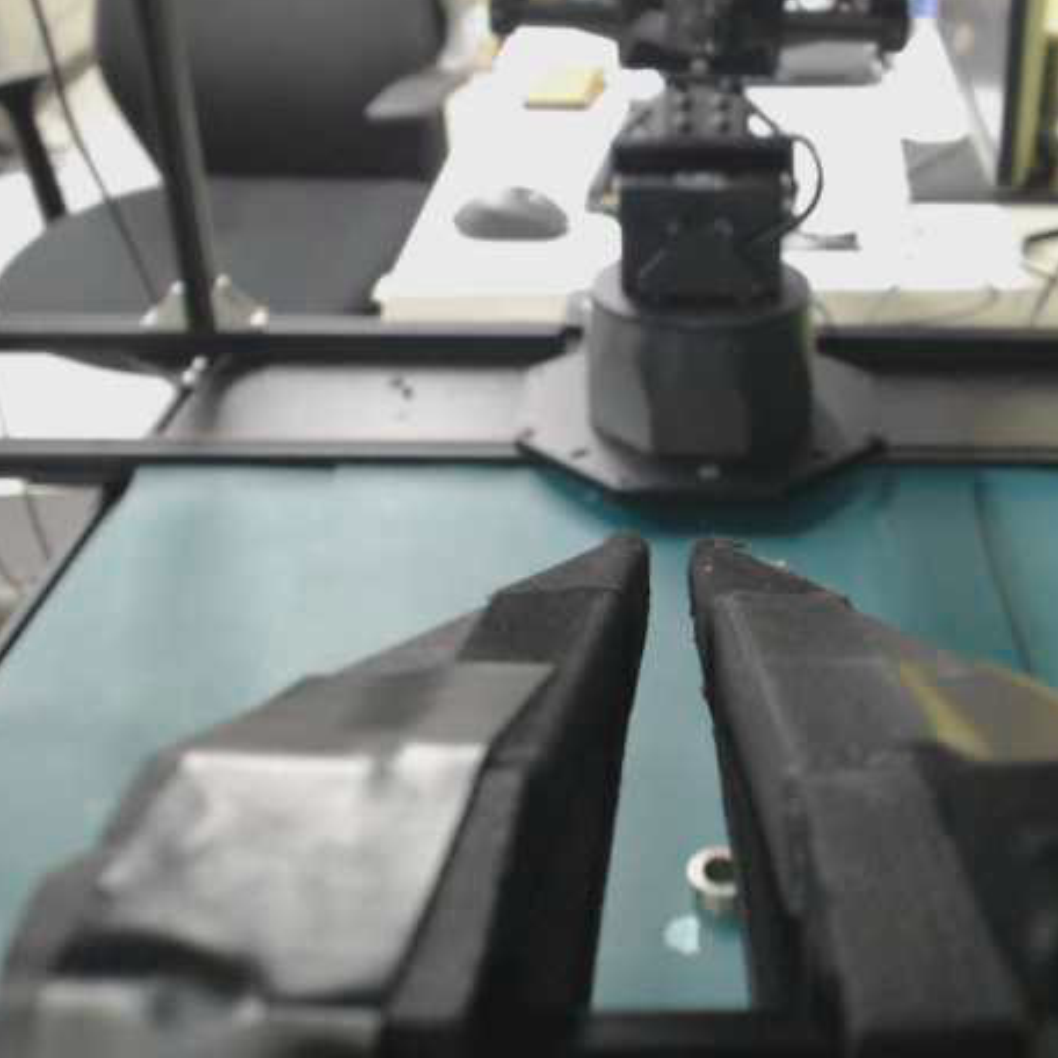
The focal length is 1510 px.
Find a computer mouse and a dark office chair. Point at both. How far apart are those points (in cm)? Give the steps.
Computer mouse: pixel (509, 214), depth ~ 123.9 cm
Dark office chair: pixel (277, 61), depth ~ 190.6 cm
Difference across the image ~ 50.4 cm
Depth difference = 190.6 - 123.9 = 66.7 cm
Total distance = sqrt(difference across the image**2 + depth difference**2) = sqrt(50.4**2 + 66.7**2) = 83.6 cm
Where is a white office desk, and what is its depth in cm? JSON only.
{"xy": [950, 249], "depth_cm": 117.1}
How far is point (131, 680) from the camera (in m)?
0.633
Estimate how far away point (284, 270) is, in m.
1.691
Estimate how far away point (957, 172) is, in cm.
134.4
